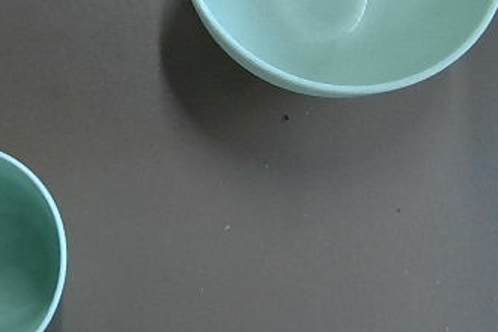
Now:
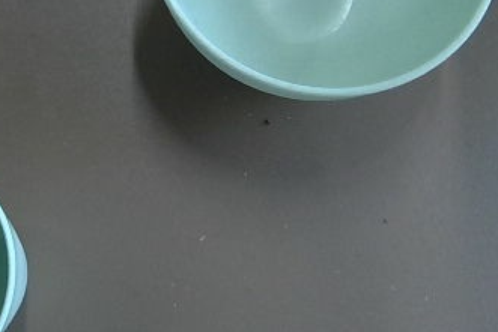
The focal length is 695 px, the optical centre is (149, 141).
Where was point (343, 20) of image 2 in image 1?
[358, 21]
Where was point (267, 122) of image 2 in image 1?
[286, 118]
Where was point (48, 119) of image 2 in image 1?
[81, 115]
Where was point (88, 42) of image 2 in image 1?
[117, 43]
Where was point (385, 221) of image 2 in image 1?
[399, 210]
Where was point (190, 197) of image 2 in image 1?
[215, 188]
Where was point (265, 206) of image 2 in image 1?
[286, 197]
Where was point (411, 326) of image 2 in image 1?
[424, 308]
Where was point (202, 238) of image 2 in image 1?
[227, 227]
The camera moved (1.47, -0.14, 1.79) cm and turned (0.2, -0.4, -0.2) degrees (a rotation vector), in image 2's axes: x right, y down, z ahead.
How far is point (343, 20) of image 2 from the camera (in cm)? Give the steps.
Same point in image 1: (358, 21)
Lens distortion: small
Without the rotation = (358, 21) rotated by (-0.2, 0.4, 0.2) degrees = (364, 24)
Shift in x = 364 − 343 = 21 px
Pixels from centre = 364 − 149 = 215 px
Depth = (focal length × move right − pixels from centre × move ahead) ÷ shift = (695 × 1.47 − 215 × 1.79) ÷ 21 = (1021.65 − 384.85) ÷ 21 = 636.8 ÷ 21 = 30.3 cm
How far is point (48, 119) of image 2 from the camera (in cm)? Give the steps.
Same point in image 1: (81, 115)
Lens distortion: small
Without the rotation = (81, 115) rotated by (-0.2, 0.4, 0.2) degrees = (86, 117)
Shift in x = 86 − 48 = 38 px
Pixels from centre = 86 − 149 = -63 px
Depth = (focal length × move right − pixels from centre × move ahead) ÷ shift = (695 × 1.47 − (-63) × 1.79) ÷ 38 = (1021.65 − (-112.77)) ÷ 38 = 1134.42 ÷ 38 = 29.9 cm
